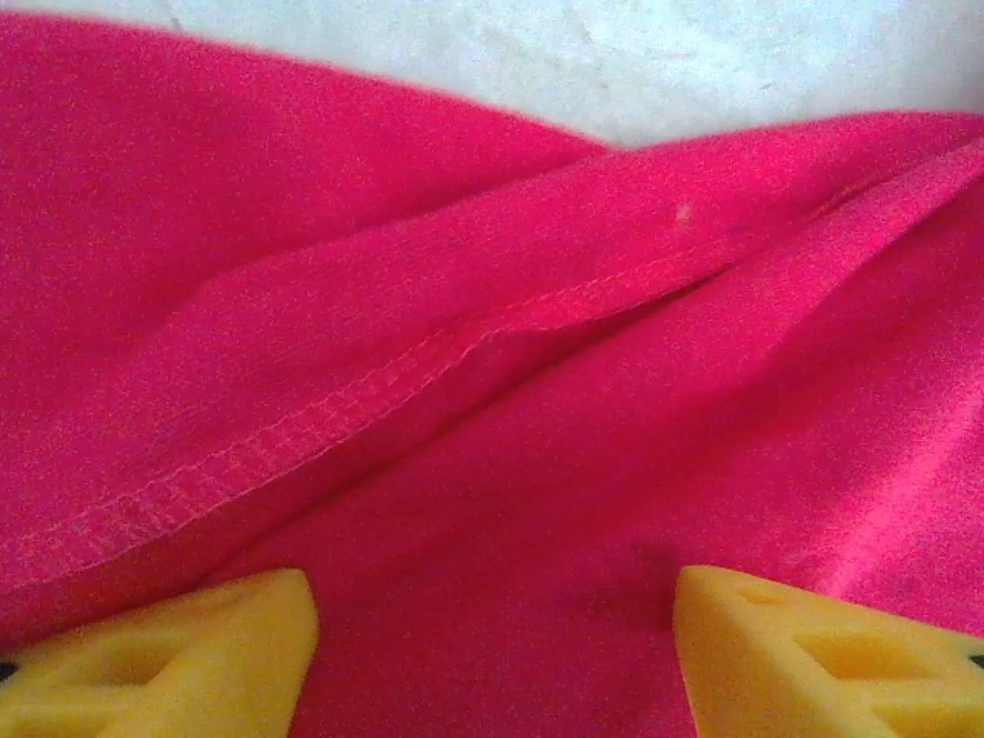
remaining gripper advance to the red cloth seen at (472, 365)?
1.5 centimetres
